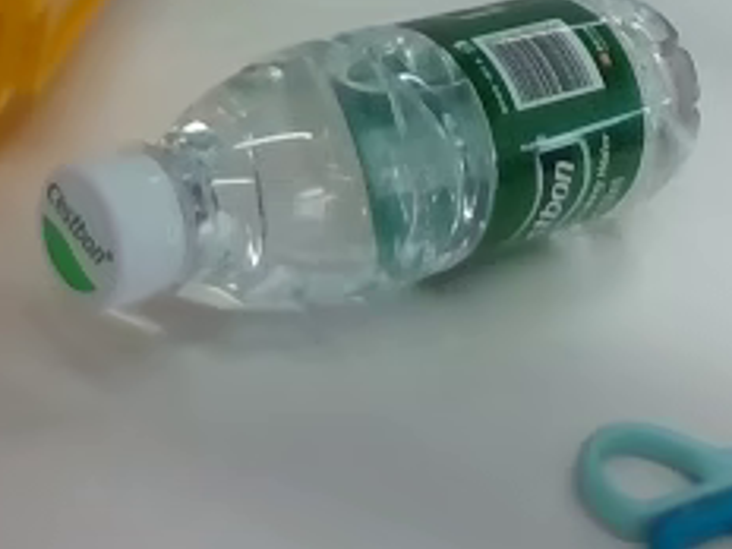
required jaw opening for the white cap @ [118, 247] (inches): 1
